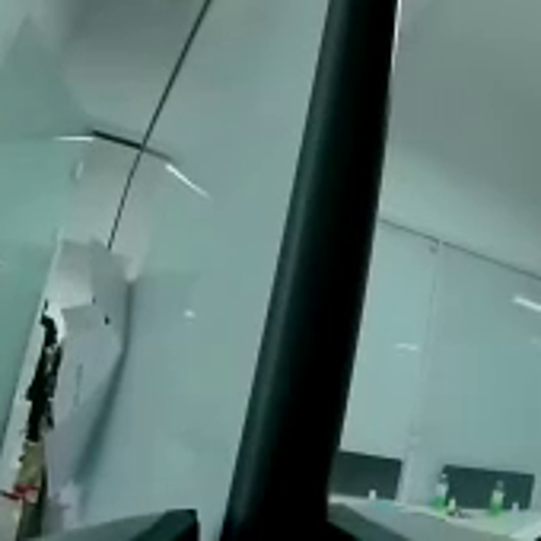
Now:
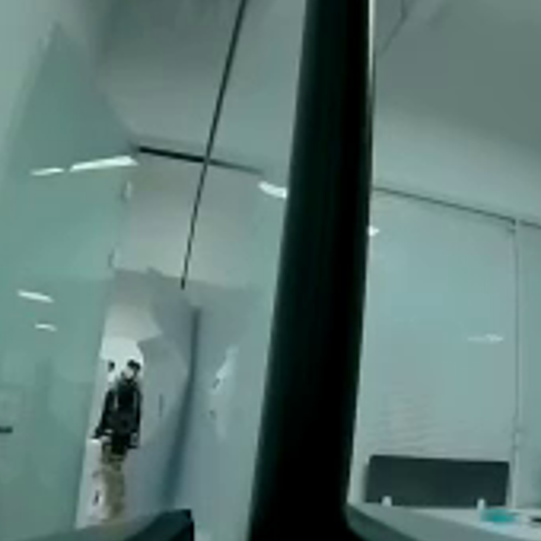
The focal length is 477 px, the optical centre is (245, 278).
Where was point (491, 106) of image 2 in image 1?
[433, 132]
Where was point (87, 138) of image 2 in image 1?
[47, 118]
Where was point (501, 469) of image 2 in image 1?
[395, 466]
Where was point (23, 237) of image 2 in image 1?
out of view
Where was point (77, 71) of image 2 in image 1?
[43, 58]
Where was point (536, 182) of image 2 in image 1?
[464, 208]
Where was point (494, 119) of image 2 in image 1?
[434, 144]
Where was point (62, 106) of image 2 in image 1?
[25, 88]
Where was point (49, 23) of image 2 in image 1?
[21, 13]
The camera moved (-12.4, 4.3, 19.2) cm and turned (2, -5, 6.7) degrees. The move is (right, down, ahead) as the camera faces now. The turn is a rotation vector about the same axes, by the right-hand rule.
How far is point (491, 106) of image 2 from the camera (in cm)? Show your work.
Same point in image 1: (433, 132)
Lens distortion: too large to triangulate
Estimated depth: about 247.1 cm
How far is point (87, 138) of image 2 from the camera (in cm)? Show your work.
Same point in image 1: (47, 118)
Lens distortion: too large to triangulate
Estimated depth: about 181.1 cm
